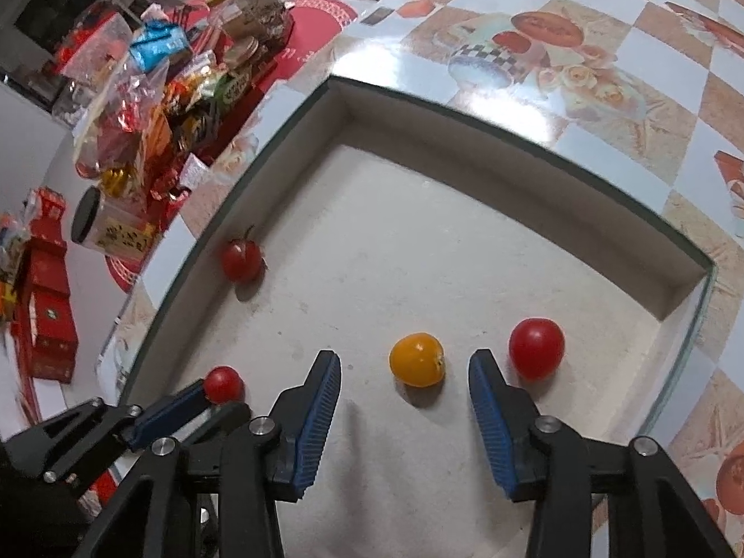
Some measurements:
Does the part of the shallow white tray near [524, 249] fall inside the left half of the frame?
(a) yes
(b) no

b

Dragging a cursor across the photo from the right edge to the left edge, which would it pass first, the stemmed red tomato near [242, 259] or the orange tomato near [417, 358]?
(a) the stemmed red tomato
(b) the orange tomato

b

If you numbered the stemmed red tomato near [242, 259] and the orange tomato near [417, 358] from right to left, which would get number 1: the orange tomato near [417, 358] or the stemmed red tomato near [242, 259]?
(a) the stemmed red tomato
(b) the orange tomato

b

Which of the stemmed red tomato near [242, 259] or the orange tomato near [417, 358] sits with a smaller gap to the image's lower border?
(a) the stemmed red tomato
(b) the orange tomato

b

